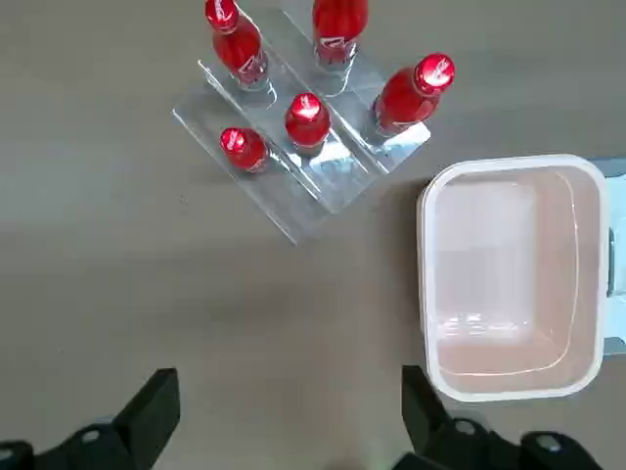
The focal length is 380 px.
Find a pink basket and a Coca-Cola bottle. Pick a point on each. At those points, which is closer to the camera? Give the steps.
Pink basket: pixel (593, 284), depth ≈ 52.1 cm
Coca-Cola bottle: pixel (308, 122), depth ≈ 35.7 cm
Compare the depths: 35.7 < 52.1
Closer: Coca-Cola bottle
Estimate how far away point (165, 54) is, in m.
0.600
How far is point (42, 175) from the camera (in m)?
0.631
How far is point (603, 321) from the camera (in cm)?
51.8
